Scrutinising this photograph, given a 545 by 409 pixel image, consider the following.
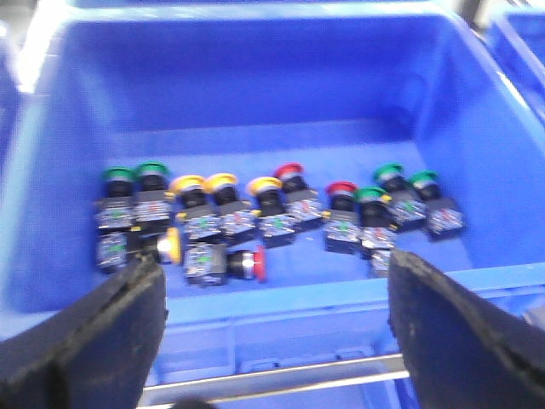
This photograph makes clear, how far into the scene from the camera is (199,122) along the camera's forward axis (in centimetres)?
53.6

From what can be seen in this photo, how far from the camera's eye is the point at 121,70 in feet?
1.499

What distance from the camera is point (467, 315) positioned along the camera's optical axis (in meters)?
0.079

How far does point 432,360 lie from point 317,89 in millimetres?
461

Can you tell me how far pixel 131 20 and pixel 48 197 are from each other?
198 millimetres

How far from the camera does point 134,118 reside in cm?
51.3

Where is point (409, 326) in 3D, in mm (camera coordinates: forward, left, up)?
(102, -33, -34)

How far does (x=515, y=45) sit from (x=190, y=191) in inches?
15.06

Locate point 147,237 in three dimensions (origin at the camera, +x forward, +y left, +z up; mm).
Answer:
(420, 125, -50)

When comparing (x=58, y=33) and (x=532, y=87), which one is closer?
(x=58, y=33)

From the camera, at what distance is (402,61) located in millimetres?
511

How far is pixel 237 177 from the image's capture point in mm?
505

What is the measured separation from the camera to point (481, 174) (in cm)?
43.7

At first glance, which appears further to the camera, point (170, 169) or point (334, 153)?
point (334, 153)

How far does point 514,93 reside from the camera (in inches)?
15.81

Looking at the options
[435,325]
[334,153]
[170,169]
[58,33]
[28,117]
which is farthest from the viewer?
[334,153]

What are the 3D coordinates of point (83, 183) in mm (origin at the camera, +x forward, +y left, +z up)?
(407, 183, 3)

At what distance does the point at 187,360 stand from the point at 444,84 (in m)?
0.398

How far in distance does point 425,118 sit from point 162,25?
331mm

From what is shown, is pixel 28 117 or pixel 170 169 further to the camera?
pixel 170 169

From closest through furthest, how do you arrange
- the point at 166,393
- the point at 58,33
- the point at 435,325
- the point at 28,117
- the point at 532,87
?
the point at 435,325
the point at 28,117
the point at 166,393
the point at 58,33
the point at 532,87

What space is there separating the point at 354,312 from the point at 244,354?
112 mm

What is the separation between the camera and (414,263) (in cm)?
10.3
